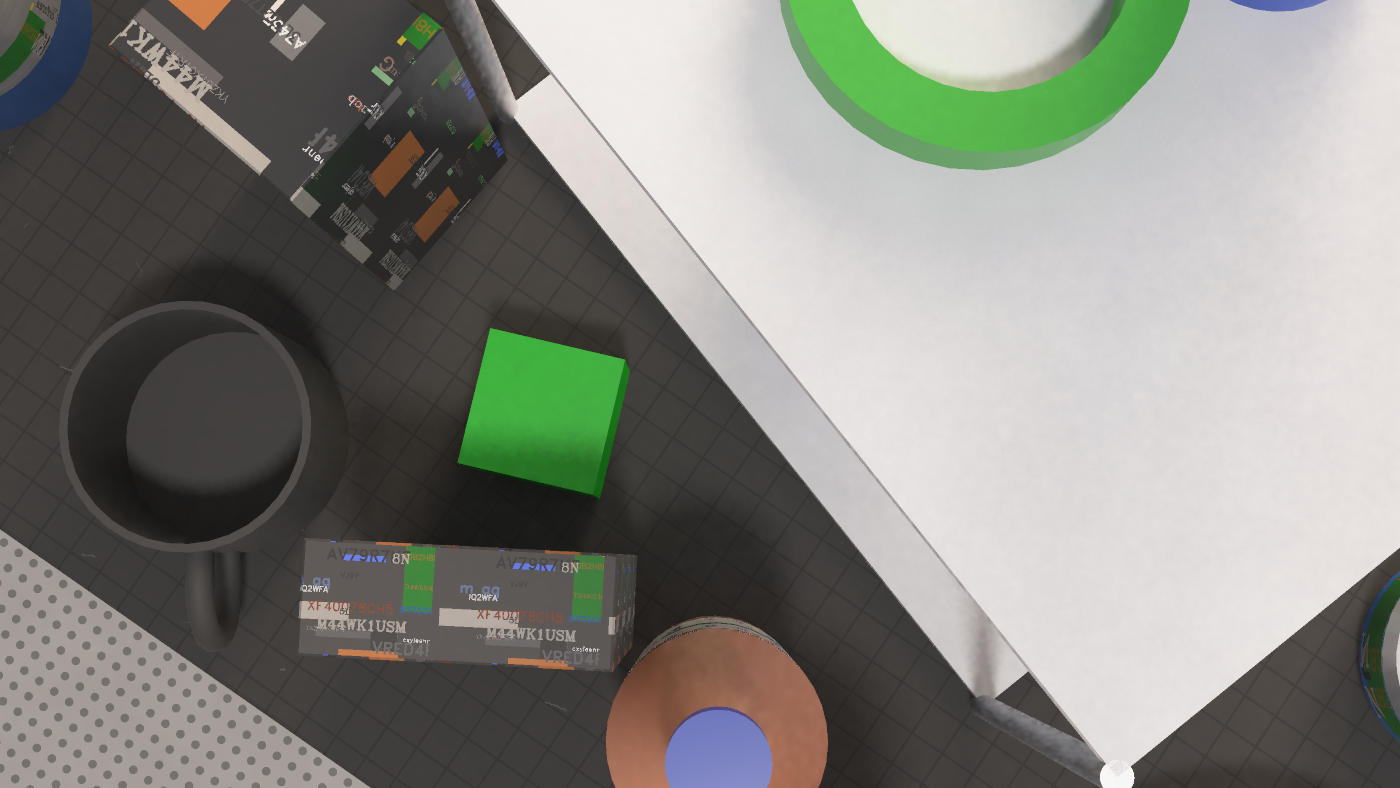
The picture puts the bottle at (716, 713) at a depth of 22.2 in.
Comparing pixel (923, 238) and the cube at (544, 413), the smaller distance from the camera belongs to pixel (923, 238).
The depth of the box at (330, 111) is 23.6 in.
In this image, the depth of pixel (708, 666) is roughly 24.1 in.
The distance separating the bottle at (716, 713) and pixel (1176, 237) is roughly 7.1 in.
